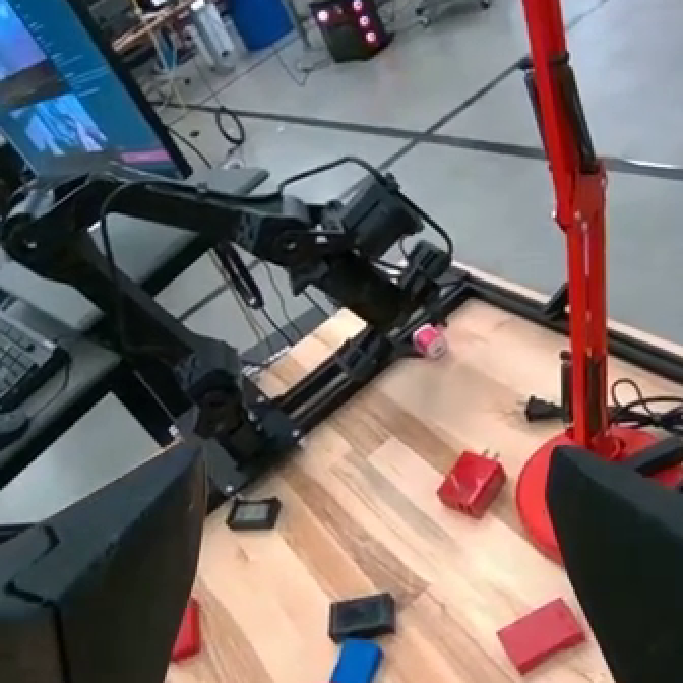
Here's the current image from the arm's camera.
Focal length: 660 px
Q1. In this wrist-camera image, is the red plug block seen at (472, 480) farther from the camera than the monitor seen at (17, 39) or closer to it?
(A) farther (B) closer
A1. (B)

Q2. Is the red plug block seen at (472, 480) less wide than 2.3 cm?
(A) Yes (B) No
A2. (B)

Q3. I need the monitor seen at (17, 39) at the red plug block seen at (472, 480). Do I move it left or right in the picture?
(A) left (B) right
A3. (B)

